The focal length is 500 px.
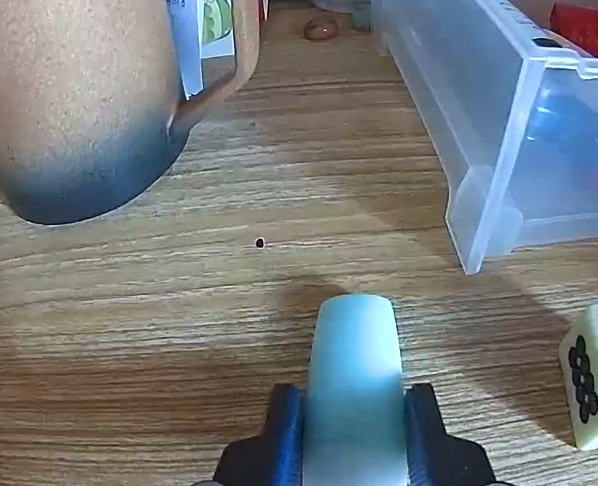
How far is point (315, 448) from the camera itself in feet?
0.347

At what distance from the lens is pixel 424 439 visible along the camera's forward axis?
9.2cm

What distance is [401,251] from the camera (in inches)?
6.34

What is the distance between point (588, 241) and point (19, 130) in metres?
0.197

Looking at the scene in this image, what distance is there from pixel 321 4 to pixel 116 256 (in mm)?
194

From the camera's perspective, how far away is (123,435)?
0.419 ft

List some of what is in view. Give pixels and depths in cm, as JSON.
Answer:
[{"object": "pale-blue tube", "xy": [355, 430], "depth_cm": 10.6}]

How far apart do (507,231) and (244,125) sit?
119mm

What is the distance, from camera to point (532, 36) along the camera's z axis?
99mm

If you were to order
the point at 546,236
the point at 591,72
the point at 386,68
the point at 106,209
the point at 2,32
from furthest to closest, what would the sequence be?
the point at 386,68
the point at 106,209
the point at 546,236
the point at 2,32
the point at 591,72

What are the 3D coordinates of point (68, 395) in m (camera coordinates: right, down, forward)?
(-0.072, 0.045, 0.137)

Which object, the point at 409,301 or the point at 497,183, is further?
the point at 409,301

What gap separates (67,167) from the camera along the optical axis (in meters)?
0.156

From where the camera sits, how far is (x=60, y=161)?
0.153 m

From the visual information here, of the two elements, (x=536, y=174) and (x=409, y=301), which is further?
(x=409, y=301)

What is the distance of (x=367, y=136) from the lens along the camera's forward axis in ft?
0.654

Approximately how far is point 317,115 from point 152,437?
0.145m

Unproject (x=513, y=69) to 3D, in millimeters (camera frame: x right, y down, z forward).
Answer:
(46, -39, 99)
